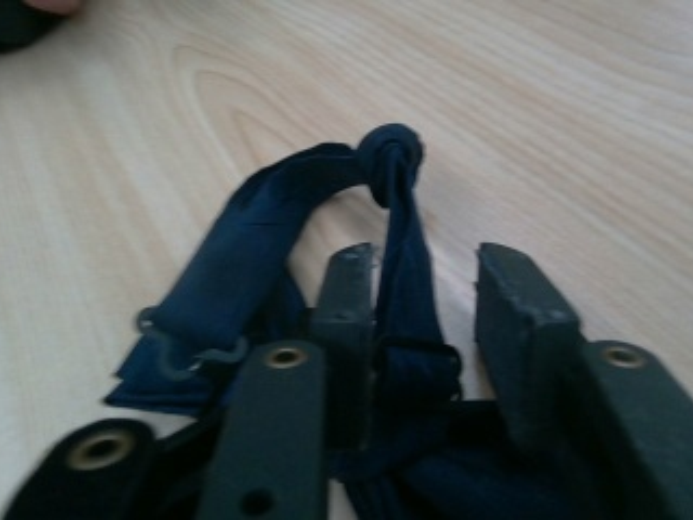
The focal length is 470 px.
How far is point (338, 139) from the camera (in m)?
0.163
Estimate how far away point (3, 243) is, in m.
0.162
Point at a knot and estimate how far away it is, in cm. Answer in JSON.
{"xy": [388, 154], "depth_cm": 11.3}
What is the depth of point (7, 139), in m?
0.199
